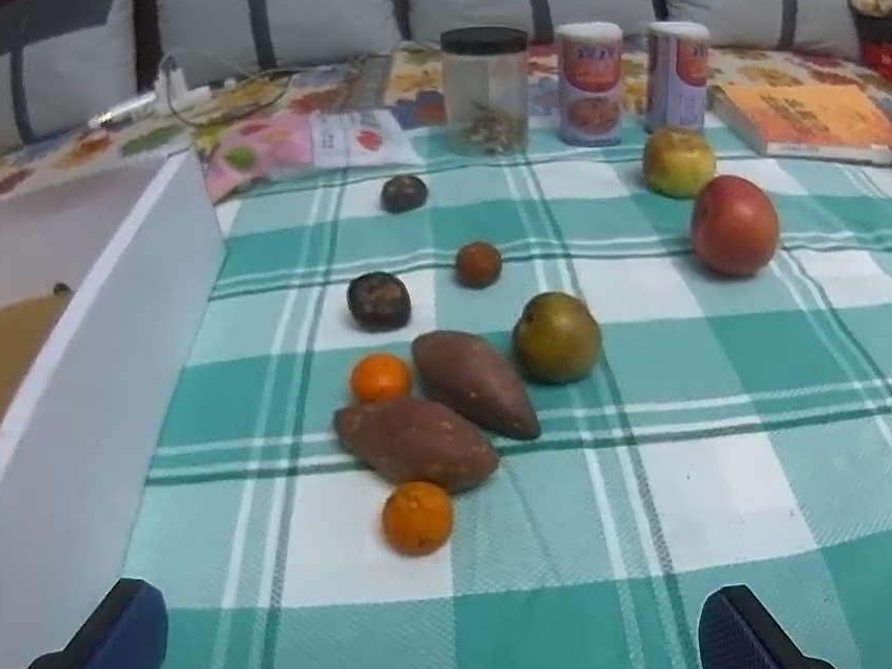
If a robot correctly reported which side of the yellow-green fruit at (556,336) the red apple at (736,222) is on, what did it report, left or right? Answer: right
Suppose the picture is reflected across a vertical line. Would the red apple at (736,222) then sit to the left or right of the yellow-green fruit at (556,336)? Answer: left
